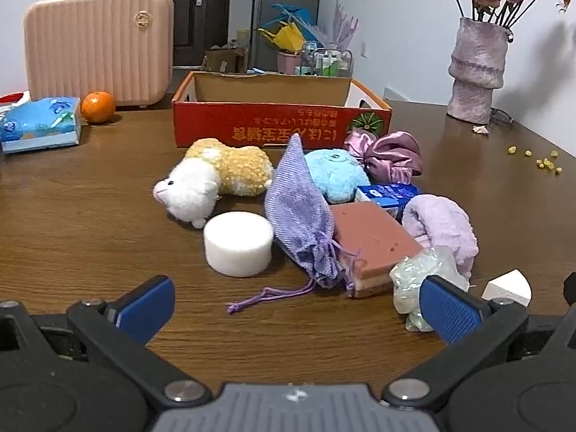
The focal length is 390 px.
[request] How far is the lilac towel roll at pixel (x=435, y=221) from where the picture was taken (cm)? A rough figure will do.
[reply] 35
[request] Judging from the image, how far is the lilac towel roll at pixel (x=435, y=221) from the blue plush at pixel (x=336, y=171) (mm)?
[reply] 147
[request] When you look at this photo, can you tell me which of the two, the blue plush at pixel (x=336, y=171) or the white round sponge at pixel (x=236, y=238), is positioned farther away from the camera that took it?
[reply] blue plush
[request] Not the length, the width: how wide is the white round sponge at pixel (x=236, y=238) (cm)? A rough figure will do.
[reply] 6
